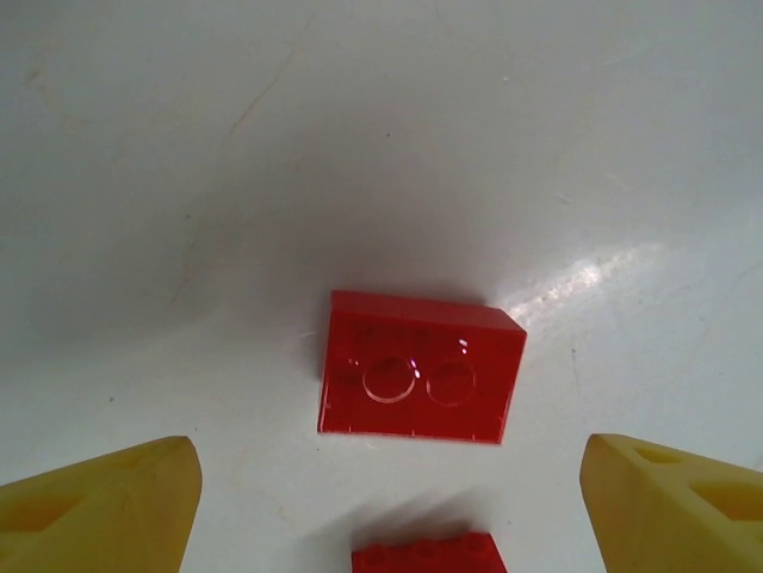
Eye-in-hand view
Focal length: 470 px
Q: sideways offset the red lego vs gripper
A: Right: 0.7 centimeters
Q: How much should the hand move up or down, in its own frame, to line up with the red lego?
A: Up: 0.4 centimeters
Q: Would the hand remain short of the red lego following a 3.6 centimeters forward move along its axis? (yes/no)
A: No
